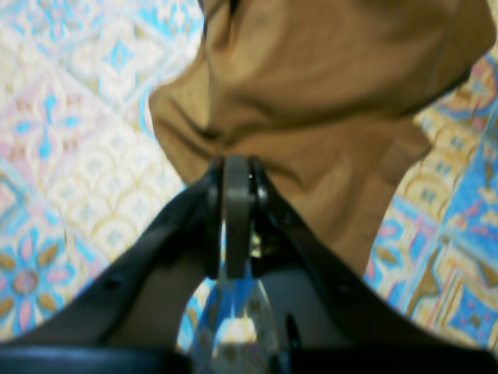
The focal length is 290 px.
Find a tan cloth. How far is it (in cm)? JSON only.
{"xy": [306, 85], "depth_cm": 20.9}
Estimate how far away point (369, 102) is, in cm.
21.9
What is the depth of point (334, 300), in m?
0.058
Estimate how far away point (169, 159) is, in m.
0.239
